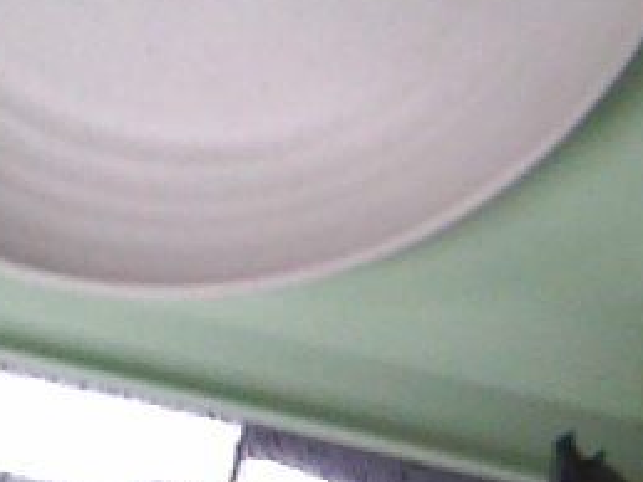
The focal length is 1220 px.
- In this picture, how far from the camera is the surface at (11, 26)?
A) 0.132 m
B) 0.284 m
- B
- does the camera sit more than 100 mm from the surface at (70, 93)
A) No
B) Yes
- B
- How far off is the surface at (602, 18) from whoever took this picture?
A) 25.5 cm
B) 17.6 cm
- A
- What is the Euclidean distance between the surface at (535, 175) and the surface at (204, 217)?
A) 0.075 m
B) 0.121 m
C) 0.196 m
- A
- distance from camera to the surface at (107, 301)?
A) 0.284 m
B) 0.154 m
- A
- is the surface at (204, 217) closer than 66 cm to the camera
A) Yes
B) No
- A
